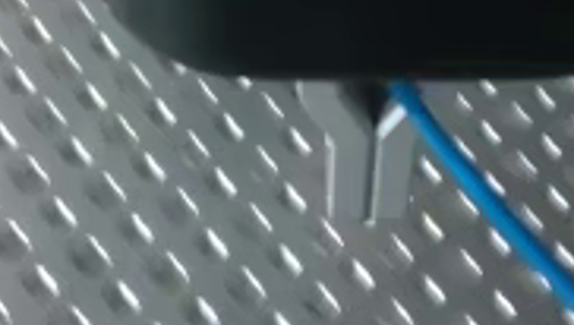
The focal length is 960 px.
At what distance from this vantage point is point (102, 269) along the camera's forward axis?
243mm

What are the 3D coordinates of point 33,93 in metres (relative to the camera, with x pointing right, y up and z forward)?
(-0.072, 0.020, 0.271)

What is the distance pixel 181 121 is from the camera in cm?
27.5

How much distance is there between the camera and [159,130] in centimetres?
27.2

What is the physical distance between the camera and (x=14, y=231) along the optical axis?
0.802 ft

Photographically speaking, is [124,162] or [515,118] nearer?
[124,162]

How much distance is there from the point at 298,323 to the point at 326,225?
32 mm

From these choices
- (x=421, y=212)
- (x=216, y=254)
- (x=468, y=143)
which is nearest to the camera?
(x=216, y=254)

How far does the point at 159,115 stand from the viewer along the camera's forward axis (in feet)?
0.910

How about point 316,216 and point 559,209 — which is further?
point 559,209

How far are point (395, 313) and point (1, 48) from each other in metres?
0.135

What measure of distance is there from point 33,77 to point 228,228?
0.237 ft

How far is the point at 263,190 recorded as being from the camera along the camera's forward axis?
26.7 cm

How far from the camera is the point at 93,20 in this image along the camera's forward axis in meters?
0.291

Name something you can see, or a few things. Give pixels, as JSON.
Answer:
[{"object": "thin blue cable", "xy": [547, 269]}]

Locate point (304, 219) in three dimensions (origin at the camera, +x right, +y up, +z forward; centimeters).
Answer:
(0.5, -1.6, 26.5)

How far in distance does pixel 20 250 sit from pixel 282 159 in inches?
3.03

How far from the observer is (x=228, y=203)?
0.861ft
